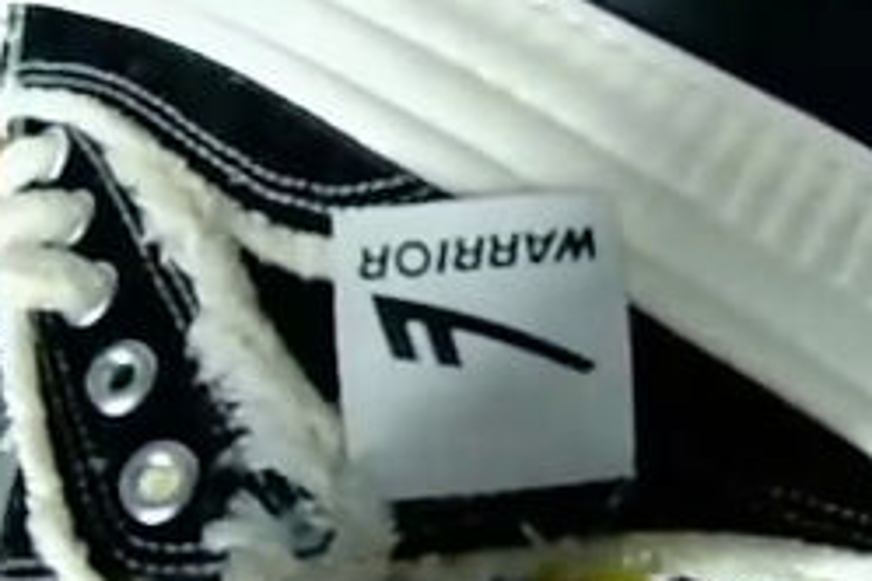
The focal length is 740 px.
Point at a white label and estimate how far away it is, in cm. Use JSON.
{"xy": [478, 309], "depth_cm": 8.7}
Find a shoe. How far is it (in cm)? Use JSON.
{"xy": [229, 54], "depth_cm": 10.2}
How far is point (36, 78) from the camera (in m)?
0.118
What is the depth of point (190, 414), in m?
0.092
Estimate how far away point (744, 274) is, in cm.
8.5
